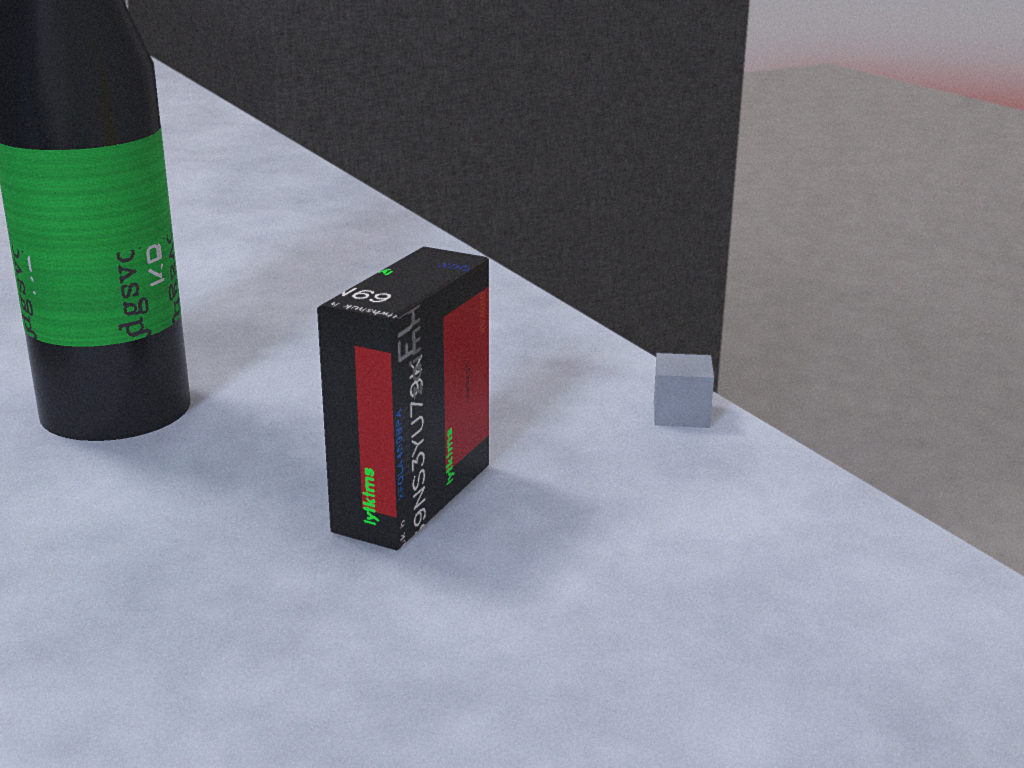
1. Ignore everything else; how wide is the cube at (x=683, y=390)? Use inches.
0.9in
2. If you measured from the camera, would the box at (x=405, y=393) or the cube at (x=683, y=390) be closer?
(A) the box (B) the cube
A
